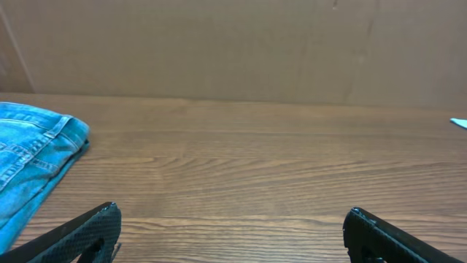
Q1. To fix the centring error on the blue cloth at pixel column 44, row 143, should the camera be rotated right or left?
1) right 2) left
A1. 2

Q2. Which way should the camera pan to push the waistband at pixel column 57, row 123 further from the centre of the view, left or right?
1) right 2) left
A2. 1

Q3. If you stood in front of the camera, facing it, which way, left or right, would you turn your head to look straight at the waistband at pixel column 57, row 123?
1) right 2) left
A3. 1

